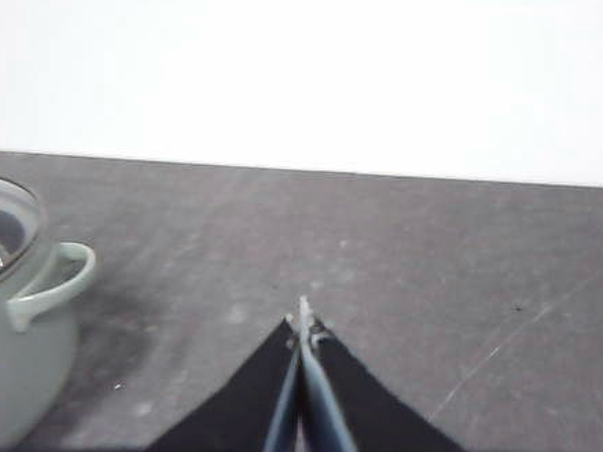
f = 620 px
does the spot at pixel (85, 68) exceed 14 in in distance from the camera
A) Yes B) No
A) Yes
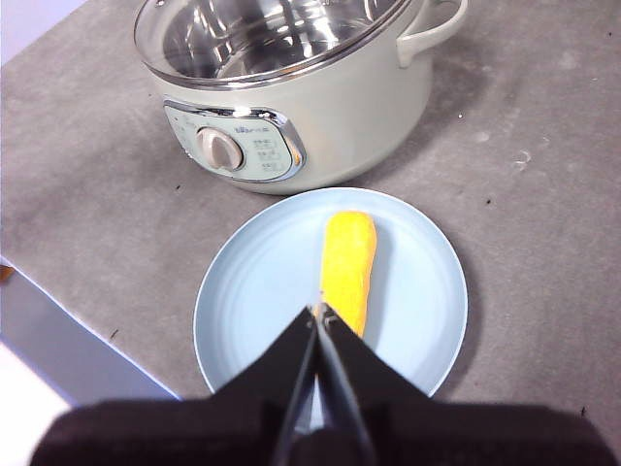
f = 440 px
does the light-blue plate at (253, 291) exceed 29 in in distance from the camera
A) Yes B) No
B) No
